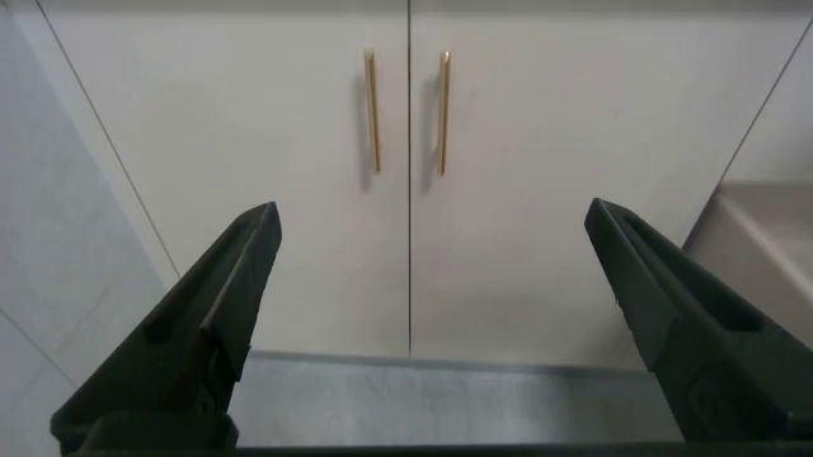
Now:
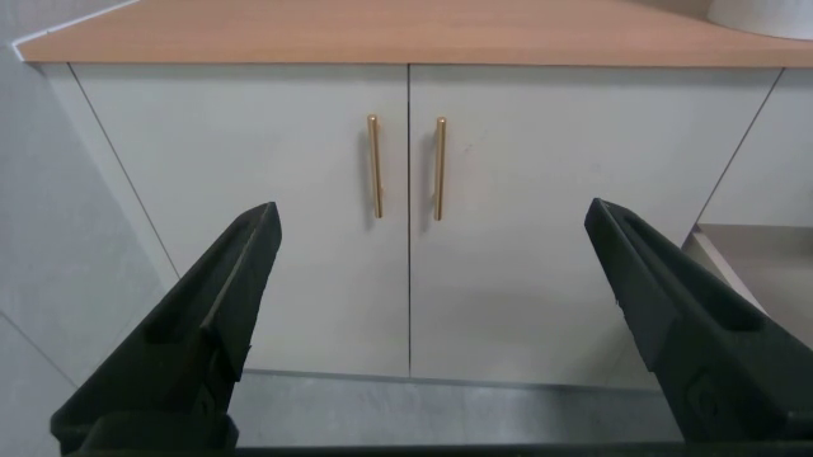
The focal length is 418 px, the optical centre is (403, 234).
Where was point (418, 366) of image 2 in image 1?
[419, 346]
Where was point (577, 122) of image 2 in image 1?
[594, 60]
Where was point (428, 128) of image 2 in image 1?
[430, 71]
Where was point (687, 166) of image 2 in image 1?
[713, 113]
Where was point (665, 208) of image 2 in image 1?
[687, 163]
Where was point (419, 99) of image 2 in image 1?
[421, 31]
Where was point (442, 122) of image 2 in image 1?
[446, 58]
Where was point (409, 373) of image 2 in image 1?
[409, 353]
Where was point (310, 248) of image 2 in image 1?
[303, 211]
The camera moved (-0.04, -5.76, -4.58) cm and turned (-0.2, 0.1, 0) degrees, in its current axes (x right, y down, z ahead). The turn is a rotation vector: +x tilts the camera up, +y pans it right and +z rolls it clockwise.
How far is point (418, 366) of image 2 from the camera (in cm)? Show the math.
In image 1: (419, 346)
Lens distortion: small
Without the rotation = (419, 346) rotated by (0.2, -0.1, 0) degrees = (418, 344)
Disparity in y = 344 - 366 = -22 px
Pixels from centre = 344 - 234 = 110 px
Depth = (focal length · move down - pixels from centre · move ahead) / disparity = (418 · (-5.76) - 110 · (-4.58)) / (-22) = (-2407.68 - (-503.8)) / (-22) = -1903.88 / (-22) = 86.5 cm
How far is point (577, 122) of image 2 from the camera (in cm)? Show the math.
In image 1: (594, 60)
Lens distortion: small
Without the rotation = (594, 60) rotated by (0.2, -0.1, 0) degrees = (593, 58)
Disparity in y = 58 - 122 = -64 px
Pixels from centre = 58 - 234 = -176 px
Depth = (focal length · move down - pixels from centre · move ahead) / disparity = (418 · (-5.76) - (-176) · (-4.58)) / (-64) = (-2407.68 - 806.08) / (-64) = -3213.76 / (-64) = 50.2 cm
